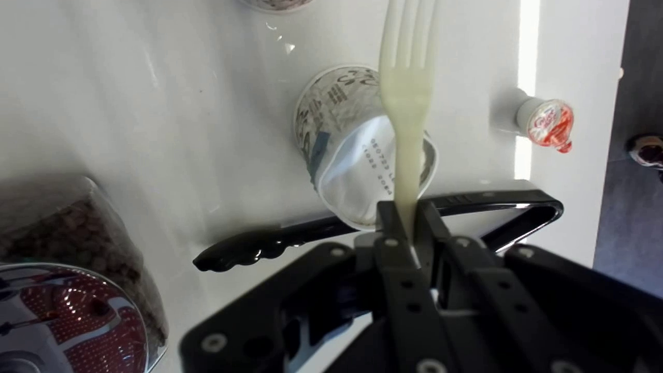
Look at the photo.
Please compute the straight-line distance between the shiny lid at pixel (87,316) and the small creamer pod at pixel (549,123). About 0.317 m.
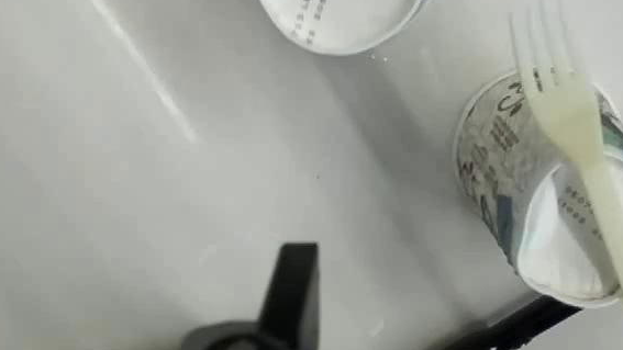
Please compute the straight-line distance between the speckled cup at pixel (497,159) and the surface at (438,280). About 0.110 m.
